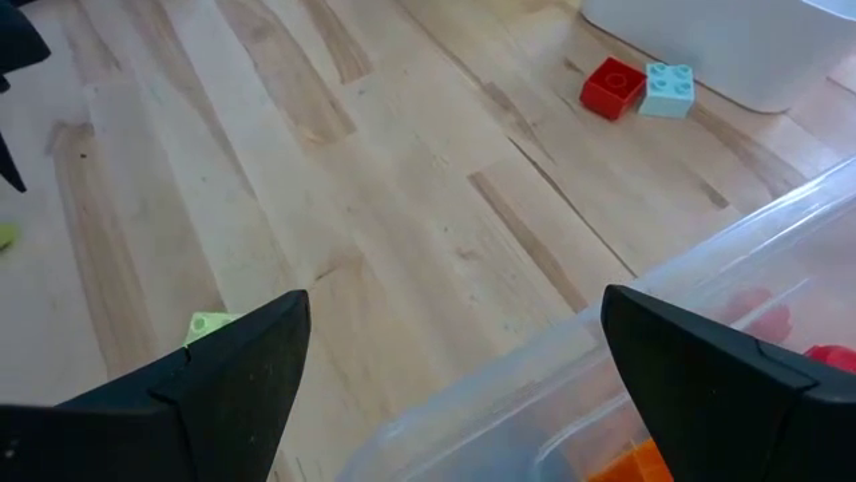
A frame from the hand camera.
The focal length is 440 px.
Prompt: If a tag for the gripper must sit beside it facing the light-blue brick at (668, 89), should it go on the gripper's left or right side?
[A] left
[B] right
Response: B

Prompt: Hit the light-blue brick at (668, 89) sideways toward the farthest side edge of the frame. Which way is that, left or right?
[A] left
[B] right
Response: A

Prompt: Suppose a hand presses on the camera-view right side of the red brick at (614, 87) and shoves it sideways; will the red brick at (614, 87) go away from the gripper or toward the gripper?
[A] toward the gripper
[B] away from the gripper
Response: A

